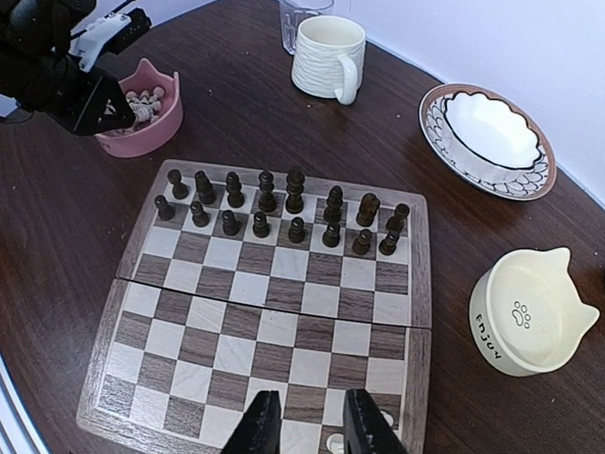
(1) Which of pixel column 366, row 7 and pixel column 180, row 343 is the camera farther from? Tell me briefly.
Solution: I think pixel column 366, row 7.
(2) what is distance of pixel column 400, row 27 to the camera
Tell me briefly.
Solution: The depth is 20.1in.
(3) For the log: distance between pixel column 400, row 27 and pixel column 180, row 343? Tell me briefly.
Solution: Around 22.5in, point to point.
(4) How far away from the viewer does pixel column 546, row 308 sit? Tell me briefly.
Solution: About 12.0in from the camera.
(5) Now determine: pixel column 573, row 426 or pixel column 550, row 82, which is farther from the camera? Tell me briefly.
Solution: I think pixel column 550, row 82.
